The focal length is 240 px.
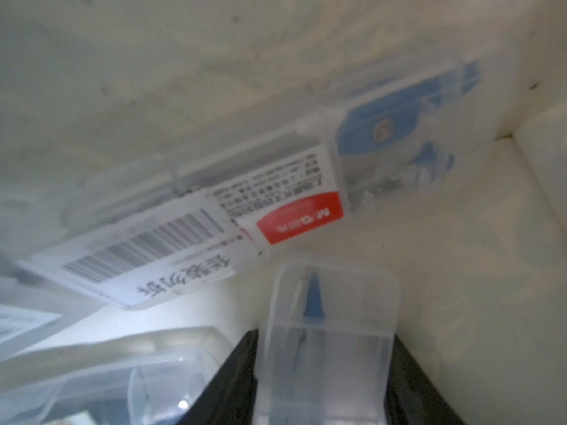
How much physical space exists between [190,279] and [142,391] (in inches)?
1.98

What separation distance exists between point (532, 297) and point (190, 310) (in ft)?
0.45

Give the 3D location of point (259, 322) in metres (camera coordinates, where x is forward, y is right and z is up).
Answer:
(0.097, -0.009, -0.041)

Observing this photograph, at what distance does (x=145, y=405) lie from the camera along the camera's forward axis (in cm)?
10.5

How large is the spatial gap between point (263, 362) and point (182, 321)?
0.128ft

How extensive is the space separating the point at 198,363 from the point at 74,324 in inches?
2.16

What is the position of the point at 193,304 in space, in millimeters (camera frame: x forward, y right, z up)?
(103, -36, -35)

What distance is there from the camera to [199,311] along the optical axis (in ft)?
0.34

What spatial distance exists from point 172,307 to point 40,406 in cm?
6.7

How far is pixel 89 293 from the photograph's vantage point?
0.09 metres

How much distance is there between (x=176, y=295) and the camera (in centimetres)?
10.0

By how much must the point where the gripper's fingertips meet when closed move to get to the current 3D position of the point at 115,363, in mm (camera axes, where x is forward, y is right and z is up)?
(13, -80, -9)

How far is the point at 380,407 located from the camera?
7.9cm

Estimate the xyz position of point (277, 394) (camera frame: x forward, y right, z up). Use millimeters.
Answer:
(84, -2, -58)

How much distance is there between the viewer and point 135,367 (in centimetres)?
10.7

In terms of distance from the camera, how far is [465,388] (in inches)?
3.39

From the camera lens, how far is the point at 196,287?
0.10 m

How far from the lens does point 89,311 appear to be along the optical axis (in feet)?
0.35

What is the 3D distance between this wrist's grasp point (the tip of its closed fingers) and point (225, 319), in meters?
0.04

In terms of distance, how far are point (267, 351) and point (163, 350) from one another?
4.7 cm
